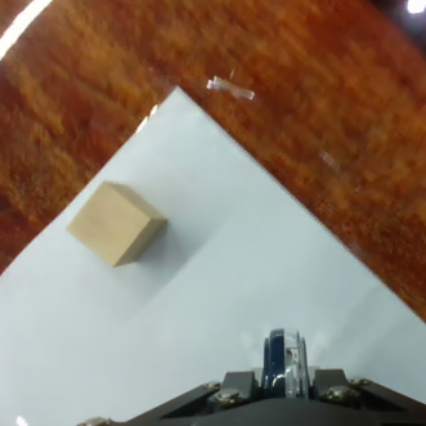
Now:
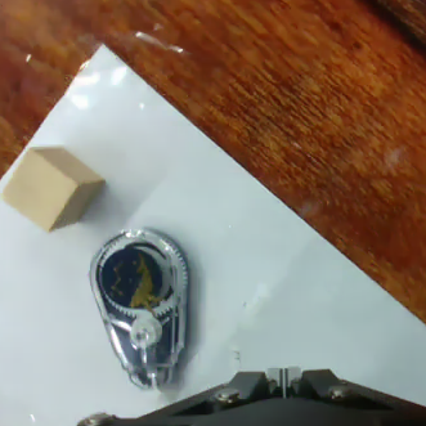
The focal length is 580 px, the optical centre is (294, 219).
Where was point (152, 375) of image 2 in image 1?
hidden
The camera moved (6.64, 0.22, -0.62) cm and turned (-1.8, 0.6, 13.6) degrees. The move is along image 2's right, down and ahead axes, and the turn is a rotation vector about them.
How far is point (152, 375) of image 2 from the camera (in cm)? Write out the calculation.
Same point in image 1: hidden, so can't triangulate
Estimated depth ≈ 31.0 cm
